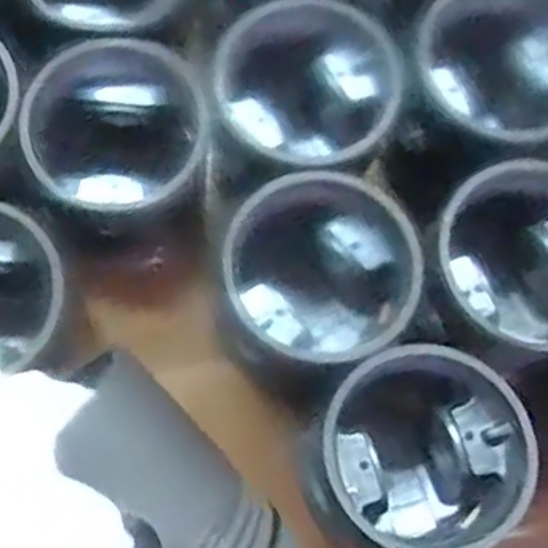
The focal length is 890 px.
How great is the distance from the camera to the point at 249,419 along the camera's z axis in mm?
497

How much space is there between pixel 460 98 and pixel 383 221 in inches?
3.37

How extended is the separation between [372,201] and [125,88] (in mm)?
139

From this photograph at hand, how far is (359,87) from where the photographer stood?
470 millimetres

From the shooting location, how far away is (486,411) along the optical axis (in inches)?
16.44

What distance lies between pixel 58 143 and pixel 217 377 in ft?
0.52

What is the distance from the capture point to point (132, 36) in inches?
17.35

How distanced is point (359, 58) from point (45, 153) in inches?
6.79

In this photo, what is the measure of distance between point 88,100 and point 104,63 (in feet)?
0.07

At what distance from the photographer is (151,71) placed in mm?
450

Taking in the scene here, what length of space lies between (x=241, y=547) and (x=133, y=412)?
64 millimetres

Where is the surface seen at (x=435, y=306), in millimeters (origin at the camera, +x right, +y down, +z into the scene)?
(80, 16, 457)

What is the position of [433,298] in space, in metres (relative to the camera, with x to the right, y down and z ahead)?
(0.079, 0.012, 0.457)

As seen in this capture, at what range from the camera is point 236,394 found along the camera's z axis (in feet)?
1.65

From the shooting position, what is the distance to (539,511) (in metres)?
0.49

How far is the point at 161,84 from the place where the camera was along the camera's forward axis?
17.91 inches

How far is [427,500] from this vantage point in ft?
1.48

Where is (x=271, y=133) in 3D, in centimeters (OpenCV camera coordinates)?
(-0.2, -7.2, 45.5)
